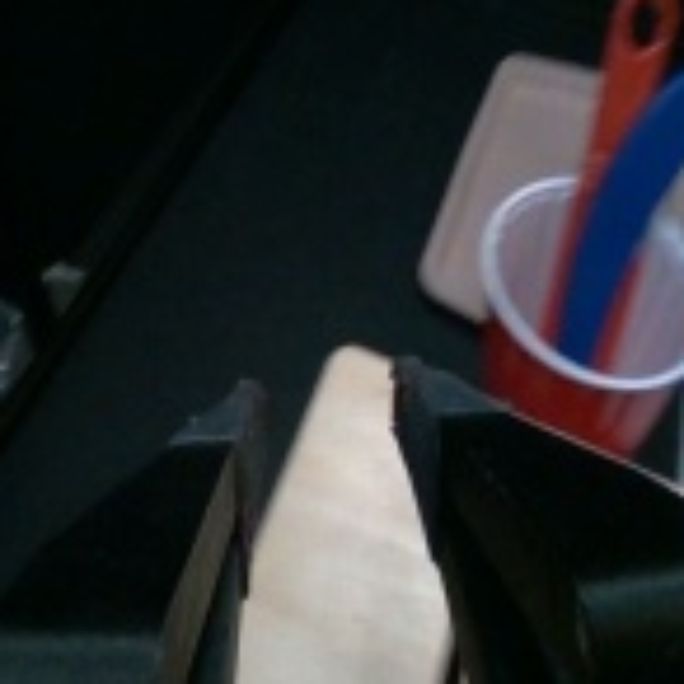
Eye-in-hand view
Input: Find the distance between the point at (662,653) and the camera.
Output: 7.4 centimeters
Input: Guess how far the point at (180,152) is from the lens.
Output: 55.9 centimeters
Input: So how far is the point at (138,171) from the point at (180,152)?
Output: 3.5 centimeters
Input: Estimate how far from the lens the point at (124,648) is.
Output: 7.2 centimeters
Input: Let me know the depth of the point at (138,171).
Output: 54.5 centimeters
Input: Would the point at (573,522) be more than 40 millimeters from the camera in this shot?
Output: Yep
